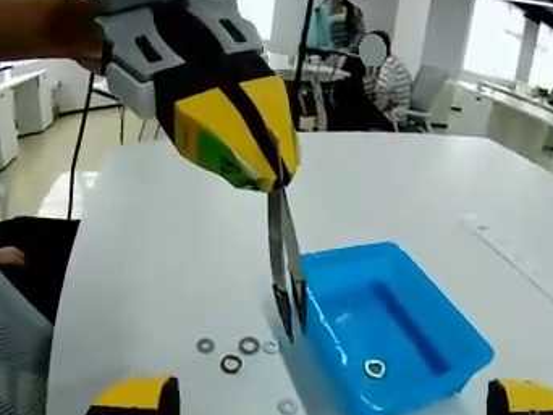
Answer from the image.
Question: Tell me the distance from the camera to the container at (442, 349).
a: 26.1 centimetres b: 55.4 centimetres c: 38.0 centimetres d: 17.9 centimetres
Answer: a

Question: Measure how much further back the surface at (50, 163) is relative to the tweezers at (285, 265).
a: 237.9 centimetres b: 497.6 centimetres
Answer: a

Question: Are the camera and the surface at (472, 63) less than 240 centimetres apart?
a: Yes b: No
Answer: b

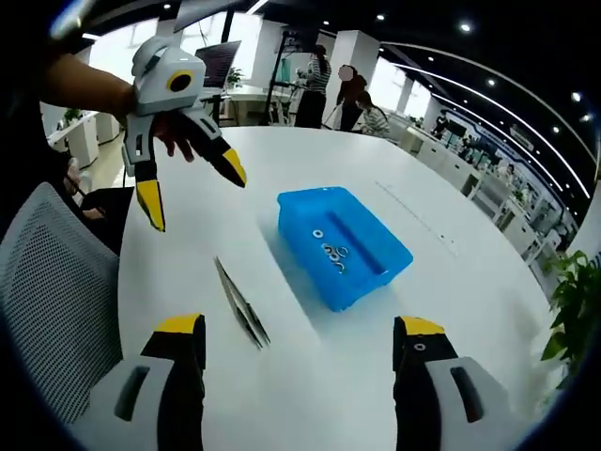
Question: Tell me the distance from the camera to the tweezers at (241, 304).
a: 32.8 centimetres b: 55.2 centimetres c: 19.5 centimetres d: 11.6 centimetres
Answer: c

Question: Measure how much further back the surface at (291, 121) is relative to the surface at (206, 226).
a: 92.9 centimetres b: 132.9 centimetres c: 190.1 centimetres
Answer: c

Question: Are the camera and the surface at (238, 87) less than 100 centimetres apart?
a: No b: Yes
Answer: a

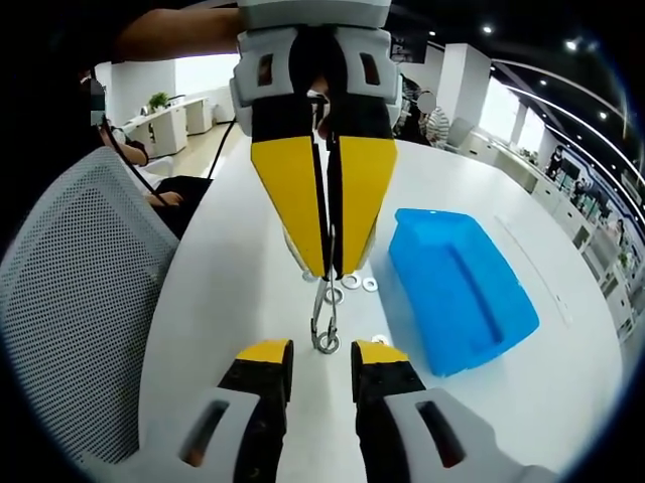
Question: Tell me the distance from the camera to the surface at (316, 354).
a: 27.0 centimetres b: 14.8 centimetres
Answer: b

Question: Measure how much further back the surface at (189, 167) is relative to the surface at (389, 342).
a: 269.1 centimetres b: 128.6 centimetres c: 186.0 centimetres d: 389.2 centimetres
Answer: c

Question: Are the camera and the surface at (488, 220) less than 70 centimetres apart?
a: No b: Yes
Answer: b

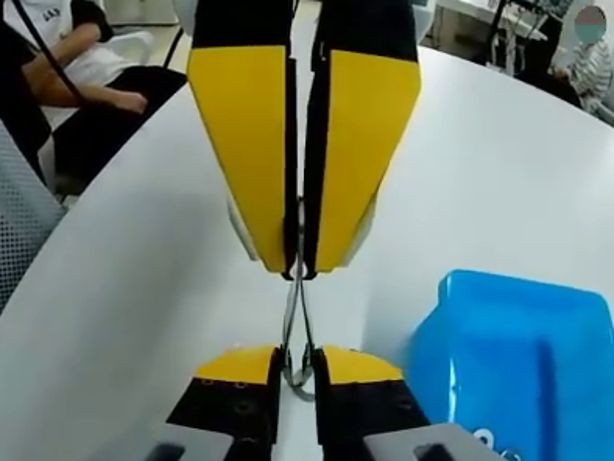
Question: Tell me the distance from the camera to the surface at (271, 59).
a: 5.9 centimetres b: 2.8 centimetres
Answer: a

Question: Measure how much further back the surface at (479, 114) is relative to the surface at (186, 106).
a: 7.2 centimetres b: 3.3 centimetres
Answer: a

Question: Are the camera and the surface at (499, 100) less than 70 centimetres apart?
a: Yes b: No
Answer: a

